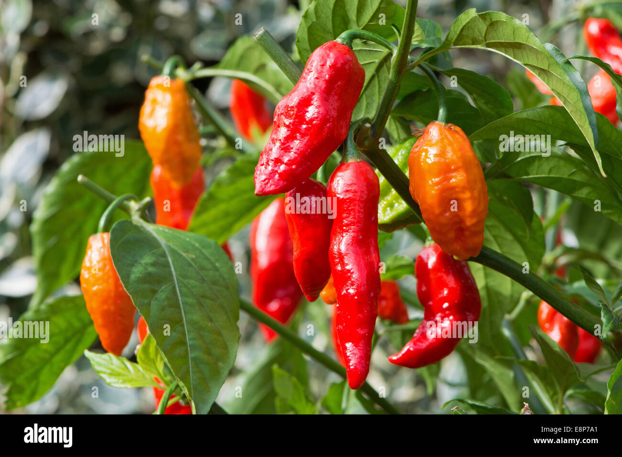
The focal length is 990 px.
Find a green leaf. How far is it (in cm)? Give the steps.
Location: (183, 301)
Endpoints: (145, 223), (220, 386)
Size in pixels = √((220 − 145)² + (386 − 223)²) = 179 px
True size ≈ 6.0 cm
Depth = focal length × true size ÷ size in pixels = 990 × 6.0 ÷ 179 = 33.2 cm
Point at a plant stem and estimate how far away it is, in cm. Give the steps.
Location: (313, 353)
Endpoints: (240, 301), (398, 413)
Size in pixels = √((398 − 240)² + (413 − 301)²) = 194 px
True size ≈ 7.8 cm
Depth = focal length × true size ÷ size in pixels = 990 × 7.8 ÷ 194 = 39.8 cm
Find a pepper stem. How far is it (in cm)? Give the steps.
Location: (364, 36)
Endpoints: (339, 35), (397, 47)
Size in pixels = √((397 − 339)² + (47 − 35)²) = 59 px
True size ≈ 1.8 cm
Depth = focal length × true size ÷ size in pixels = 990 × 1.8 ÷ 59 = 30.2 cm
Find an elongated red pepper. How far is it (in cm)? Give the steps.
Location: (355, 261)
Endpoints: (353, 157), (357, 388)
Size in pixels = √((357 − 353)² + (388 − 157)²) = 231 px
True size ≈ 6.9 cm
Depth = focal length × true size ÷ size in pixels = 990 × 6.9 ÷ 231 = 29.6 cm
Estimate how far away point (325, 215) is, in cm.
30.9
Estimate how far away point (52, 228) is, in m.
0.46
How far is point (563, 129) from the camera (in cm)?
31.4
